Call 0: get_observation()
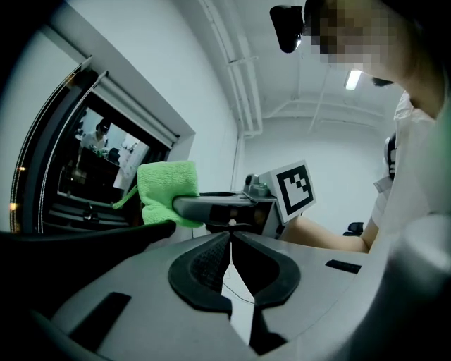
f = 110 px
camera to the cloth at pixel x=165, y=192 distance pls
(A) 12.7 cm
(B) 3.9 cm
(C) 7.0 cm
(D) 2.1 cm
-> (A) 12.7 cm
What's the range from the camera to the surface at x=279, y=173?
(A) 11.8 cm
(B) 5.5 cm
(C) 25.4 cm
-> (A) 11.8 cm
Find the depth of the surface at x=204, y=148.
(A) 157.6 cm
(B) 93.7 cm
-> (B) 93.7 cm
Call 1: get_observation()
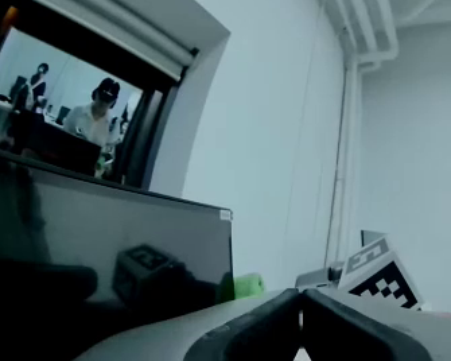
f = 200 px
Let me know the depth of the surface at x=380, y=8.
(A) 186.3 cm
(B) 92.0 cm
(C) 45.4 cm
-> (B) 92.0 cm
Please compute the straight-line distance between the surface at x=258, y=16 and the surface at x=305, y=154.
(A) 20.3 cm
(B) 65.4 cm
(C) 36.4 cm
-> (B) 65.4 cm
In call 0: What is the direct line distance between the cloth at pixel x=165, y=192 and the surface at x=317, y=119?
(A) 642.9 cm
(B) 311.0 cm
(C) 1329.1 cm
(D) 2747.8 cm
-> (B) 311.0 cm
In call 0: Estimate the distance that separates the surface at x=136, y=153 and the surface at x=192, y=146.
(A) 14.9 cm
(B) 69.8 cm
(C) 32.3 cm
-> (B) 69.8 cm
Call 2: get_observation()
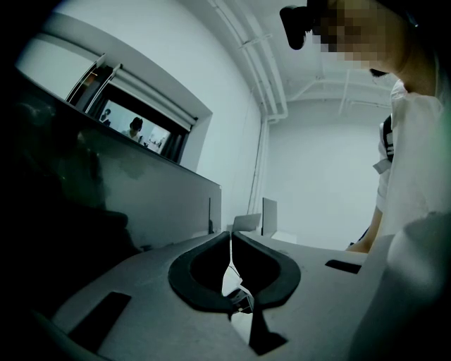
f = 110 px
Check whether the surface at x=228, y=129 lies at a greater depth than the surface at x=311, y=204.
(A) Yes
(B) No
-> (B) No
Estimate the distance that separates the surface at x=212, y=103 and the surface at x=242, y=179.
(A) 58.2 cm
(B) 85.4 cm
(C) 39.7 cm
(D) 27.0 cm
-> (B) 85.4 cm
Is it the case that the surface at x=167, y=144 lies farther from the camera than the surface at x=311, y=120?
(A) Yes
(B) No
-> (B) No
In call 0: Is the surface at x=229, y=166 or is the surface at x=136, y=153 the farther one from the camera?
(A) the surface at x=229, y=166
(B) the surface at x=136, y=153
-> (A) the surface at x=229, y=166
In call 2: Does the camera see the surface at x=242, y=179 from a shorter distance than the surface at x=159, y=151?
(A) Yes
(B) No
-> (B) No
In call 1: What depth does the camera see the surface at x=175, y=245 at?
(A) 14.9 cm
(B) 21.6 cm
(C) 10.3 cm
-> (A) 14.9 cm
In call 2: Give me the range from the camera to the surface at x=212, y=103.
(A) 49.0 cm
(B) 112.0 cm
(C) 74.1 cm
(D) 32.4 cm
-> (C) 74.1 cm
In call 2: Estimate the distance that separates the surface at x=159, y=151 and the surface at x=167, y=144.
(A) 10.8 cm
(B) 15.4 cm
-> (A) 10.8 cm
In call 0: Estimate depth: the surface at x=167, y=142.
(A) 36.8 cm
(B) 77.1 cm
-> (B) 77.1 cm
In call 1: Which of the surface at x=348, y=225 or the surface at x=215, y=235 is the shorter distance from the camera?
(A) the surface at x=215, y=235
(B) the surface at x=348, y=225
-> (A) the surface at x=215, y=235
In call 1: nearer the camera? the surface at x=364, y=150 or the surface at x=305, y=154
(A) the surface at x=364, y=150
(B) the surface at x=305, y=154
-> (B) the surface at x=305, y=154
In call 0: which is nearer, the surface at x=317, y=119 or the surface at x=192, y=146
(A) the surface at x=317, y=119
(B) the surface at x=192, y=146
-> (B) the surface at x=192, y=146
